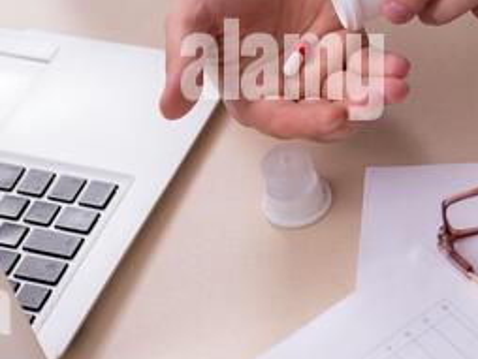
Seen from the camera, the laptop key at [53, 243] lies at a depth of 73.4 cm.
The z-distance from the camera to point [358, 277] is 71.3 cm.
A string stretched from the laptop key at [53, 243] to point [382, 294] would measure 15.4 cm.
In this image, the depth of point [431, 327] is roughly 69.0 cm.
The z-distance from the camera to point [302, 327] is 69.8 cm.
From where the picture was taken, point [382, 294] is about 70.4 cm away.
